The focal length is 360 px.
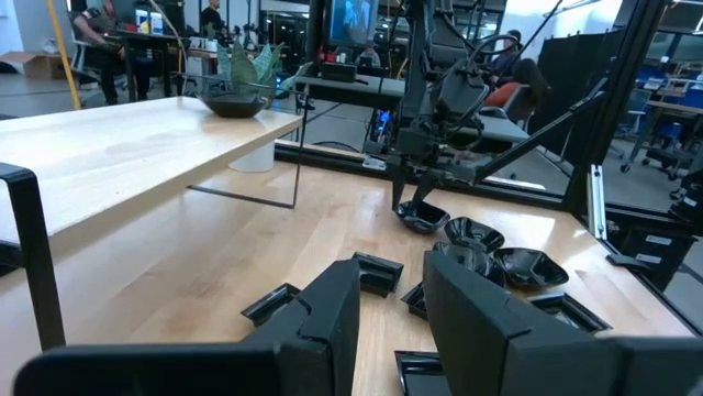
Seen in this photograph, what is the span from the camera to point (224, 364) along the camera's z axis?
0.117 feet

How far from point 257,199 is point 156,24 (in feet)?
11.947

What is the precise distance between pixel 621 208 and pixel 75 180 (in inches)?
35.30

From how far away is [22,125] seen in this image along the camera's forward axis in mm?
312

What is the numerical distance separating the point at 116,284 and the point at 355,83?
2.970 feet

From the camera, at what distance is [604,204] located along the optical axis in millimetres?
671

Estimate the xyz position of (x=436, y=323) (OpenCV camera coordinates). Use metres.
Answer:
(0.022, 0.032, 0.093)

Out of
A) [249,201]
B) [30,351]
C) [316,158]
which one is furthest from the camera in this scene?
[316,158]

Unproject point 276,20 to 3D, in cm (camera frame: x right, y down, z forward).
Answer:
(-74.1, -172.0, 334.8)

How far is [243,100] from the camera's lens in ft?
1.349

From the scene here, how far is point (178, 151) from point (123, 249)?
19.5 cm

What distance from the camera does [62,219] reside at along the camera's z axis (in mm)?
184

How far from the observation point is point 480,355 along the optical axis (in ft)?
0.224

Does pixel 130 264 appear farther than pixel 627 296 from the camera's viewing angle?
No

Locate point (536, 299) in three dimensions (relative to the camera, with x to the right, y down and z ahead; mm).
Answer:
(210, 112, 407)

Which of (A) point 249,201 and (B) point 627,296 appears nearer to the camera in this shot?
(B) point 627,296

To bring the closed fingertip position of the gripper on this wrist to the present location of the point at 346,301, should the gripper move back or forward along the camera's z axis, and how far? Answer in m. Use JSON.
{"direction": "back", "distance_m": 0.033}

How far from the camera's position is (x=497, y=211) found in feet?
2.215

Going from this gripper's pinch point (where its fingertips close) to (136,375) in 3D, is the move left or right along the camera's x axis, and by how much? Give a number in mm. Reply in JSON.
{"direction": "left", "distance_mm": 33}

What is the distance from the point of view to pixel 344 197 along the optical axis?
25.45 inches

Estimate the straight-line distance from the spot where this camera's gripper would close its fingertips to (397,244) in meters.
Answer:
0.404

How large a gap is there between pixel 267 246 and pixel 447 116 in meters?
0.292

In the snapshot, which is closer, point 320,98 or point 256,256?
point 256,256

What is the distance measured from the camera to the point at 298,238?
0.491 metres

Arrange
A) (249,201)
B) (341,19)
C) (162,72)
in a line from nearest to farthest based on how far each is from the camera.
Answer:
(249,201)
(341,19)
(162,72)

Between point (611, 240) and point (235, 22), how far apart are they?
3621 mm

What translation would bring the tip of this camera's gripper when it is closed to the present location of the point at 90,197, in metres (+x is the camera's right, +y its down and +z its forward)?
(-0.167, -0.022, 0.099)
